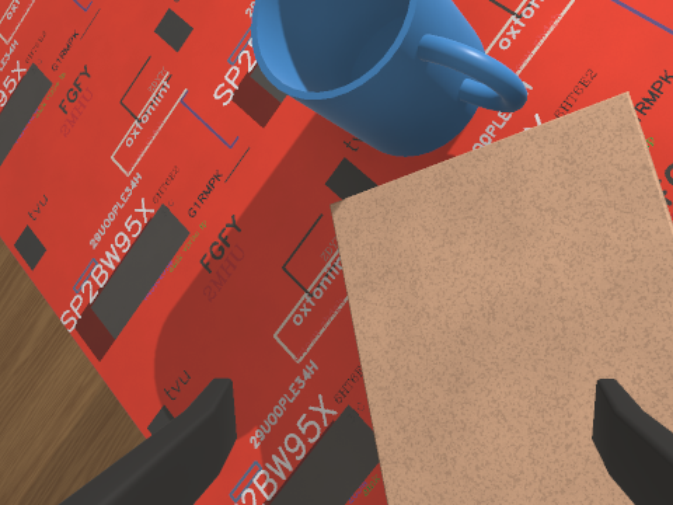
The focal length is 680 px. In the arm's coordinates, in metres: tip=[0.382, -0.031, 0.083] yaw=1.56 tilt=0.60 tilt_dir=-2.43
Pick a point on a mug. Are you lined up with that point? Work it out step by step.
Mug: pixel (400, 86)
Spot straight below the gripper: (508, 396)
Gap right in the picture ≈ -0.037 m
Gap up in the picture ≈ 0.119 m
Picture right, in the arm's axes = (cos(yaw), sin(yaw)) = (cos(1.56), sin(1.56)) = (0.011, 1.000)
Picture up, in the arm's axes = (-sin(yaw), cos(yaw)) = (-1.000, 0.011)
Move = gap right × picture right + gap up × picture up = -0.037 × (0.011, 1.000) + 0.119 × (-1.000, 0.011) = (-0.119, -0.036) m
Target = tip + move = (0.382, -0.031) + (-0.119, -0.036) = (0.263, -0.067) m
Length of the move = √((-0.119)² + (-0.036)²) = 0.124 m
Lined up (within 0.02 m)? 0.124 ≥ 0.02, so no
